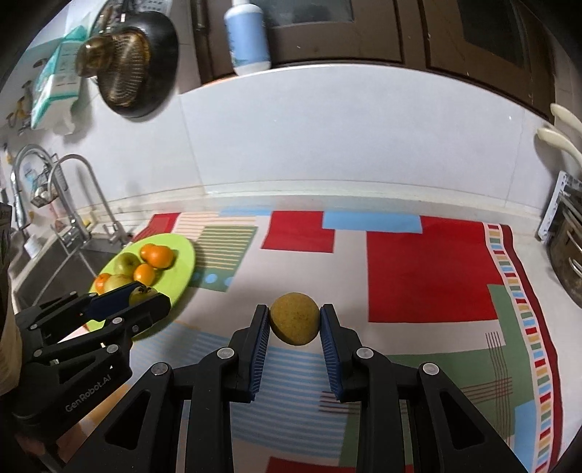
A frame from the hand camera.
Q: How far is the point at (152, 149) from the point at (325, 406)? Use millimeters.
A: 513 millimeters
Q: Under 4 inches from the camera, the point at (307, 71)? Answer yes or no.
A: no
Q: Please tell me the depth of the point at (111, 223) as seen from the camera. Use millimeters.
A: 508 millimeters
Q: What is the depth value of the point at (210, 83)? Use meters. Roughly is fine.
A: 0.29 meters
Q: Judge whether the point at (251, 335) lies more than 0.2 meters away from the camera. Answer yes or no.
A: no
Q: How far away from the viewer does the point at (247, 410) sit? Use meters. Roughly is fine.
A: 0.16 meters
